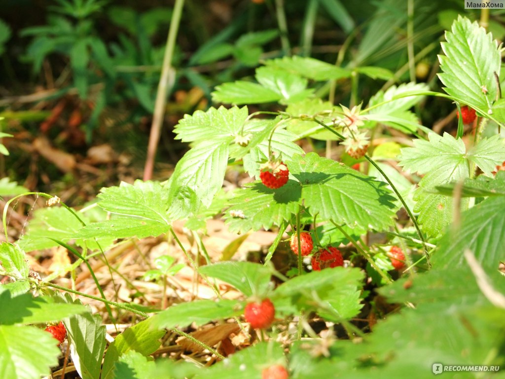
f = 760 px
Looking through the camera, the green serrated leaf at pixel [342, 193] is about 30.2 cm away.
